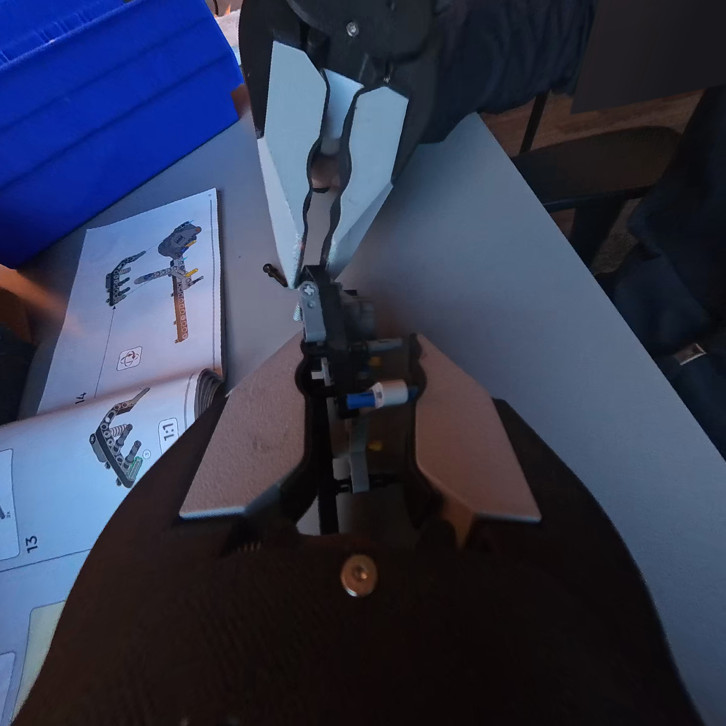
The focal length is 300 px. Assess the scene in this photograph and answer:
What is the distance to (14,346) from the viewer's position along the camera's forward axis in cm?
21.1

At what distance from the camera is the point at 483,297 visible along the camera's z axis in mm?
193

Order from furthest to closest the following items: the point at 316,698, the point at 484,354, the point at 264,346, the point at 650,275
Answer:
the point at 650,275
the point at 264,346
the point at 484,354
the point at 316,698

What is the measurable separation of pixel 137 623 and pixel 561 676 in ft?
0.196

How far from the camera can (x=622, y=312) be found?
23.8 centimetres

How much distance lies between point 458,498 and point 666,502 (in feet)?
0.447

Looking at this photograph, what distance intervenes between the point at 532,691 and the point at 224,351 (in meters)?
0.206

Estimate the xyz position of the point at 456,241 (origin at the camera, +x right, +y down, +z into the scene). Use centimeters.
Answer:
(6.6, -8.6, 21.5)

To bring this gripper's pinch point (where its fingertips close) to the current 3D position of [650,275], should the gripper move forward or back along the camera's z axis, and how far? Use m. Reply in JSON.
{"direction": "forward", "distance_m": 0.070}

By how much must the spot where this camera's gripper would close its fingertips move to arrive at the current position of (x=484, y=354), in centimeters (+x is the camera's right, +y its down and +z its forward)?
(7.1, 1.0, 2.4)

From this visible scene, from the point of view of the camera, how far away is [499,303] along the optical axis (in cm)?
18.9

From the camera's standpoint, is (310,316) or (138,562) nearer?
(138,562)

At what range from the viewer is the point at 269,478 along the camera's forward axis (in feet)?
0.228

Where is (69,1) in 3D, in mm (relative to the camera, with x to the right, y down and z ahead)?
(-312, -385, 324)

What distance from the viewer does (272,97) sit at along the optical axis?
132mm

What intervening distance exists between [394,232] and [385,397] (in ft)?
0.567

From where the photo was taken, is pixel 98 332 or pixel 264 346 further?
pixel 98 332

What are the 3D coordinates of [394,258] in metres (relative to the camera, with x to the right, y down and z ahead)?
(0.023, -0.074, 0.217)

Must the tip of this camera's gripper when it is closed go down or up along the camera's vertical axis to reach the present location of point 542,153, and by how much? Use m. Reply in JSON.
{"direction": "up", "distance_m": 0.225}

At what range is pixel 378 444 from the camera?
12.4cm

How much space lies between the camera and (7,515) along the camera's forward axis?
0.509 ft

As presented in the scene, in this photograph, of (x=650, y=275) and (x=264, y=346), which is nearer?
(x=264, y=346)

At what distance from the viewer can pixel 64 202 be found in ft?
0.886

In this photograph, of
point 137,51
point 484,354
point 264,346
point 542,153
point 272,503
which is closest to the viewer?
point 272,503

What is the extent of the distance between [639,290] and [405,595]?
0.283 m

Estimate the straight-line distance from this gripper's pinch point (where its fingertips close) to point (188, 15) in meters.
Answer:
0.322

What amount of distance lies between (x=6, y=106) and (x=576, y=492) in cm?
39.4
